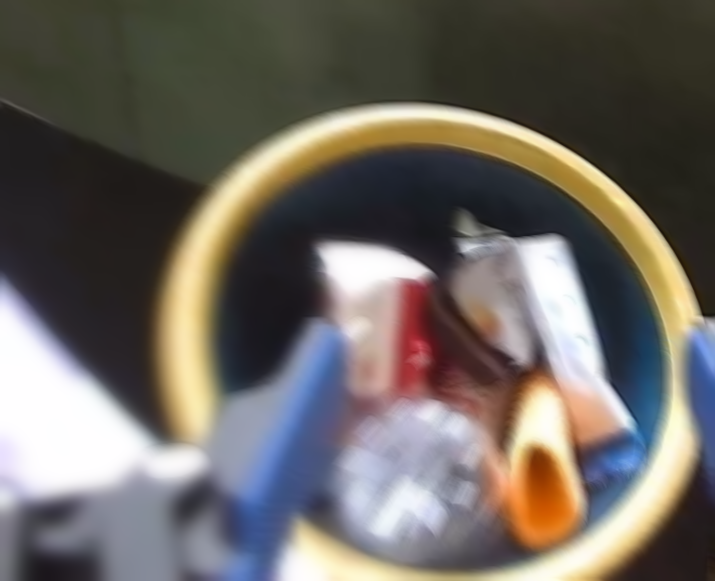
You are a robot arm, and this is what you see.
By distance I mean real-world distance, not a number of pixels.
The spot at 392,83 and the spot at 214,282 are forty-four centimetres apart.
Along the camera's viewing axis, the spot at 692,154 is fifty-eight centimetres out.
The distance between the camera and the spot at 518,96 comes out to sixty centimetres.
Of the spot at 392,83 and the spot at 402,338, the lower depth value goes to the spot at 402,338.
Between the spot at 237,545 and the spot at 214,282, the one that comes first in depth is the spot at 237,545.
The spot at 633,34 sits forty-nine centimetres from the camera.
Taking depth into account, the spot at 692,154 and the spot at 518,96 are eighteen centimetres apart.
